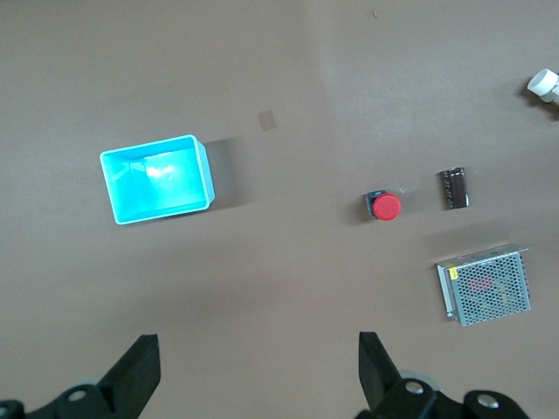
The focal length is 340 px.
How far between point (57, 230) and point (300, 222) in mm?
417

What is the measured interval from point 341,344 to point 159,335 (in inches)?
12.54

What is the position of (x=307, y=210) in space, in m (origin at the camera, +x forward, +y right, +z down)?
(0.559, 0.042, -0.004)

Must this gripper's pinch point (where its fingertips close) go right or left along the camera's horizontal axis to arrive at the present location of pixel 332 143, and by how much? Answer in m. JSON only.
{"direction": "right", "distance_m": 0.091}

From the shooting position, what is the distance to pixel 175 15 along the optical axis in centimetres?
53.0

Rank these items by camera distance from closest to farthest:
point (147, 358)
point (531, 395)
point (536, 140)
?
point (147, 358), point (536, 140), point (531, 395)

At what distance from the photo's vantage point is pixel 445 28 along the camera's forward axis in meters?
0.517

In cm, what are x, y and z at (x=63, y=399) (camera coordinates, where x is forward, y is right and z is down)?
(10.2, -6.6, 5.7)

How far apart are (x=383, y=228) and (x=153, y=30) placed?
488mm

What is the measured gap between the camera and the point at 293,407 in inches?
23.65

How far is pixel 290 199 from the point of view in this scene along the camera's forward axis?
55.7cm

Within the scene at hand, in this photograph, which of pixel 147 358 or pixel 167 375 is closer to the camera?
pixel 147 358

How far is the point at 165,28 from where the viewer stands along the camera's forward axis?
533 mm

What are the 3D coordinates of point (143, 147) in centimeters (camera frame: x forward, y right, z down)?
(49.6, -20.4, -9.6)

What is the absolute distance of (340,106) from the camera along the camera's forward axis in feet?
1.762

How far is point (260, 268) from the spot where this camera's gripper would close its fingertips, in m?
0.411

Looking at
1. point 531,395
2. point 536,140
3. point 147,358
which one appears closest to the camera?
point 147,358

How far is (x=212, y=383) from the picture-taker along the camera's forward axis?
0.601 metres

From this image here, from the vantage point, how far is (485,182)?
54.3 centimetres

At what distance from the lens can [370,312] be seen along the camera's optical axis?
0.575 metres

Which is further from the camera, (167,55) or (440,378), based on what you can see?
(440,378)

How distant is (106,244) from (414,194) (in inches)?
20.62

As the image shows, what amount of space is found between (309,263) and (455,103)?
345 millimetres

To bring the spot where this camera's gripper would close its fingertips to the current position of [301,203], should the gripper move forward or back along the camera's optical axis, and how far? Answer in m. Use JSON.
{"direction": "forward", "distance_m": 0.393}

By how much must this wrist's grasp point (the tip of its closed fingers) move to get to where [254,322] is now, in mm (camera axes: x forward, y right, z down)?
(420, -37, 127)

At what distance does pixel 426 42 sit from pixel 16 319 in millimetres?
839
